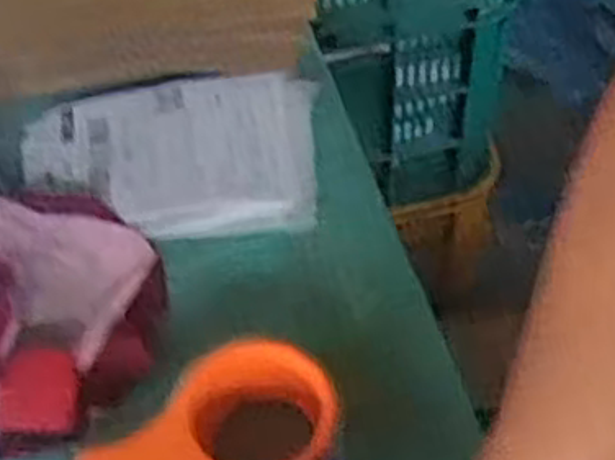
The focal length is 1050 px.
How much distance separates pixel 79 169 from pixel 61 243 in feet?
0.191

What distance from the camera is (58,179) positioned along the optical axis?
668mm

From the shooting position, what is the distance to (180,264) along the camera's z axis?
0.644 metres

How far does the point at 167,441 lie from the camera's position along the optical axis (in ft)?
1.716

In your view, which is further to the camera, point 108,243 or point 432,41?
point 432,41

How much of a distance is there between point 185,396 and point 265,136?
211 mm

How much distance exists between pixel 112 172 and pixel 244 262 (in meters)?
0.104

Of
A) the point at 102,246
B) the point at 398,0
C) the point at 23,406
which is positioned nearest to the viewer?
the point at 23,406

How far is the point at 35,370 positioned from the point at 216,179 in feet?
0.536

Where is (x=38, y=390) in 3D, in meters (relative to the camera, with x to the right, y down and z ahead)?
(-0.150, 0.089, 0.581)

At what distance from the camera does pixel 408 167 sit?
1099mm

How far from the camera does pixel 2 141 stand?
2.276 ft

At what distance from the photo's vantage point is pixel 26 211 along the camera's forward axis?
0.648m

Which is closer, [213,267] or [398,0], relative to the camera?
[213,267]

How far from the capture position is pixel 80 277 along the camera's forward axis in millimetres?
635

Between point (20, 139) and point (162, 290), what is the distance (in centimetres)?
15.3

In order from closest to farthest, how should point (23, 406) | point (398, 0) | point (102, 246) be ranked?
point (23, 406), point (102, 246), point (398, 0)

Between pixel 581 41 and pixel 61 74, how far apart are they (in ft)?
3.073

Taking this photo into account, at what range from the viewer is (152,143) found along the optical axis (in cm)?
66.7

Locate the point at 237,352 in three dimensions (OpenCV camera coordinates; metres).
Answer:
(-0.036, 0.064, 0.546)

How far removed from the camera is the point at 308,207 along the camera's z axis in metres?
0.653

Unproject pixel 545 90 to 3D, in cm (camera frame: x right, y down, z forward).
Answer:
(33.4, -19.5, 147.3)
